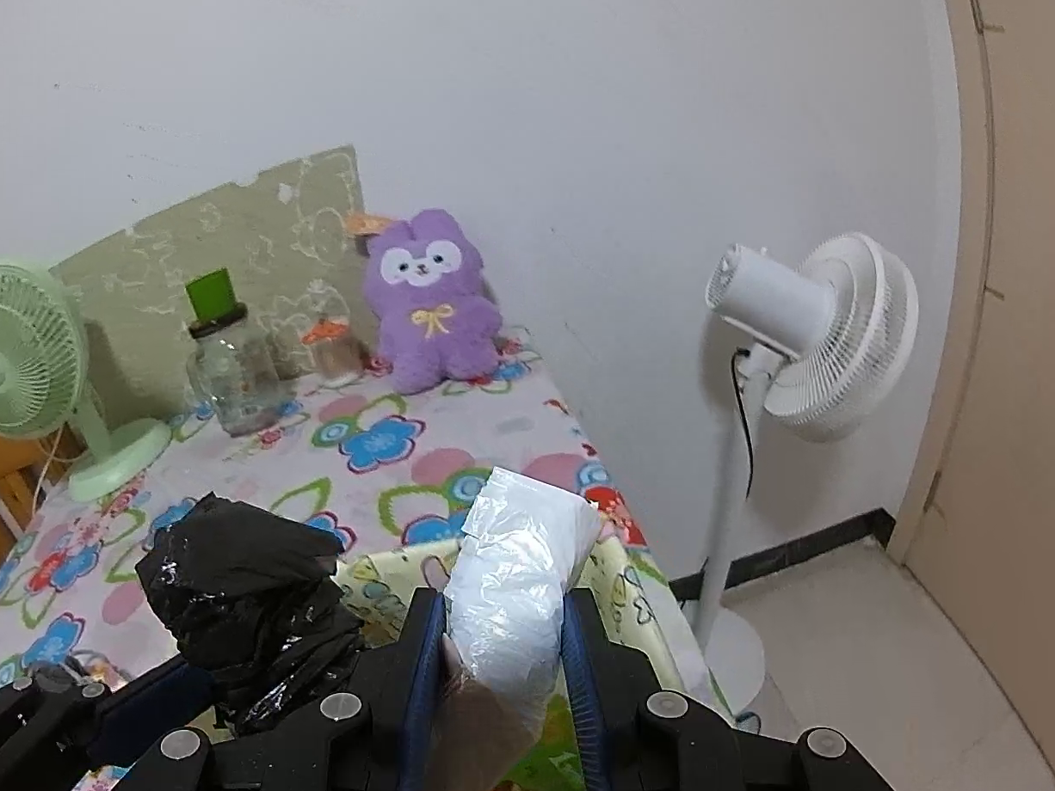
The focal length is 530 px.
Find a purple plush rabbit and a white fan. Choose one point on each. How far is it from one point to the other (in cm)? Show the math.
Purple plush rabbit: at (421, 287), depth ≈ 53.6 cm
White fan: at (832, 326), depth ≈ 52.8 cm
Difference across the image ≈ 48.1 cm
Depth difference = 53.6 - 52.8 = 0.8 cm
Distance = √(difference across the image² + depth difference²) = √(48.1² + 0.8²) = 48.1 cm
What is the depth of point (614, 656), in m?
0.092
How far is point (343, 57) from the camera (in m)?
0.461
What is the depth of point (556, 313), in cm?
69.6
